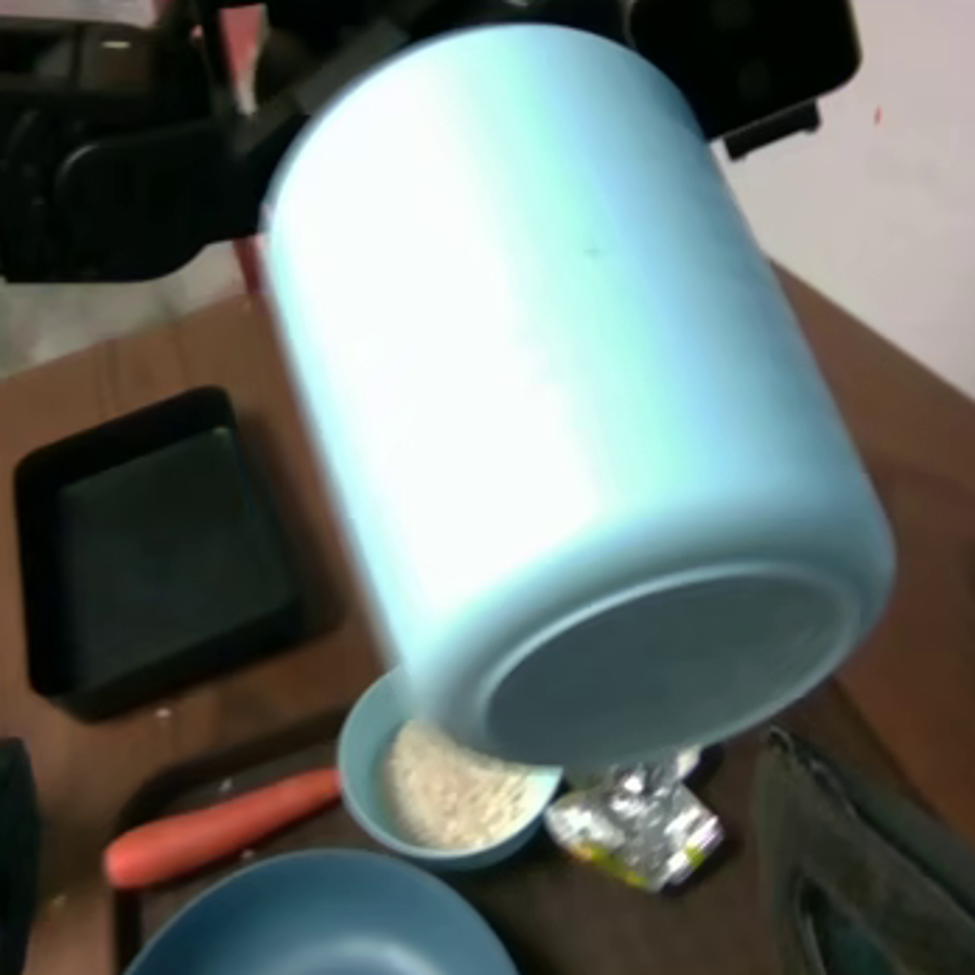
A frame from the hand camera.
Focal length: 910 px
Relative to the large blue round plate at <320, 920>, where is the dark brown serving tray at <595, 934> along the camera's left/right, up/down and forward/back axes? Measure in millimetres. right by 135mm / down by 4mm / back by 6mm
which direction does the dark brown serving tray at <595, 934> need to be dragged to reach the carrot, right or left? left
